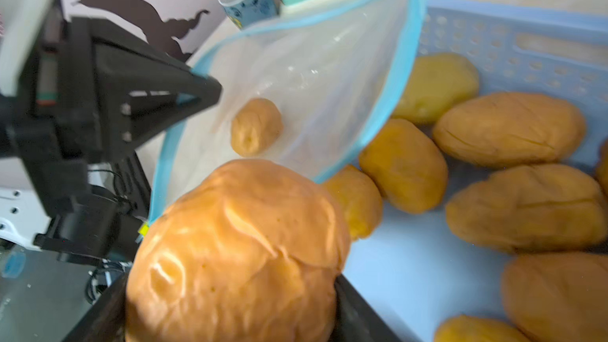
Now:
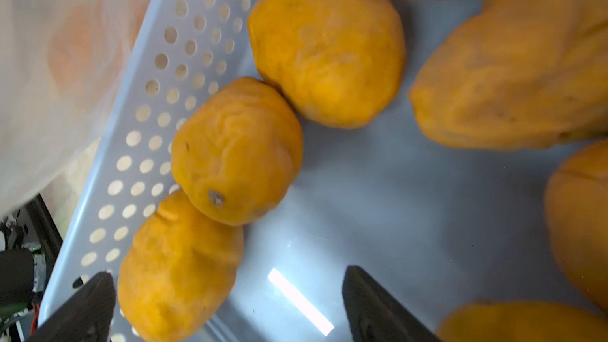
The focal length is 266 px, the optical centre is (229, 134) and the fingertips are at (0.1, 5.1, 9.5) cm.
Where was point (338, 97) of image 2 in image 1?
[408, 196]
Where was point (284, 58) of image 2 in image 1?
[382, 166]
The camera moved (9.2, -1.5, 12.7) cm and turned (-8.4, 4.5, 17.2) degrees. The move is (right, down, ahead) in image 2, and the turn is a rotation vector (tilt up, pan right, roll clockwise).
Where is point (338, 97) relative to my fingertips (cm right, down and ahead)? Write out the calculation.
In image 1: (408, 196)
Lens distortion: small
Without the rotation = (408, 196) rotated by (8.4, -4.5, -17.2) degrees = (382, 105)
Disparity in x = 382 - 338 = 44 px
Pixels from centre = 382 - 229 = 153 px
Depth = (focal length × move right - pixels from centre × move ahead) / disparity = (266 × 9.2 - 153 × 12.7) / 44 = (2447.2 - 1943.1) / 44 = 504.1 / 44 = 11.5 cm
Right of the camera = (x - centre x) × depth / focal length = (338 - 229) × 11.5 / 266 = 4.7 cm
Down from the camera = (y - centre y) × depth / focal length = (97 - 134) × 11.5 / 266 = -1.6 cm
From the fingertips = (right, down, depth) - fingertips = (4.7, -1.6, 11.5) - (0.1, 5.1, 9.5) = (4.6, -6.7, 2.0) cm
Between the fingers? no
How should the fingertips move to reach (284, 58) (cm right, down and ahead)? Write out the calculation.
In image 1: (382, 166)
Lens distortion: small
Without the rotation = (382, 166) rotated by (8.4, -4.5, -17.2) degrees = (353, 85)
Disparity in x = 353 - 284 = 69 px
Pixels from centre = 353 - 229 = 124 px
Depth = (focal length × move right - pixels from centre × move ahead) / disparity = (266 × 9.2 - 124 × 12.7) / 69 = (2447.2 - 1574.8) / 69 = 872.4 / 69 = 12.6 cm
Right of the camera ≈ 2.6 cm
Down from the camera ≈ -3.3 cm
From the fingertips = (right, down, depth) - fingertips = (2.6, -3.3, 12.6) - (0.1, 5.1, 9.5) = (2.5, -8.4, 3.1) cm
Between the fingers? no
